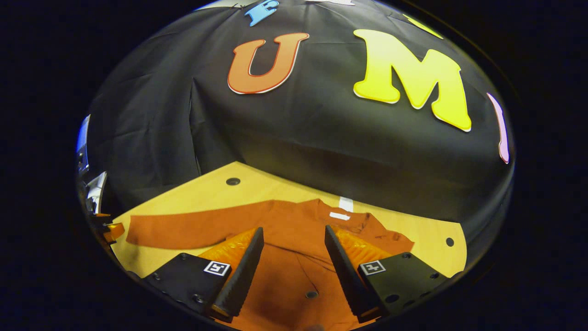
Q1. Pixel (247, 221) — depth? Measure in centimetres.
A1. Approximately 32.9 cm.

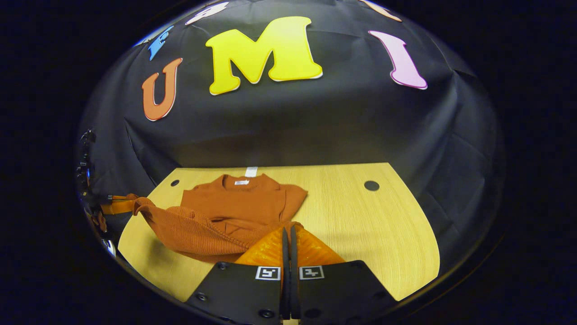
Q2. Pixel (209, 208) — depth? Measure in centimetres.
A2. Approximately 37.1 cm.

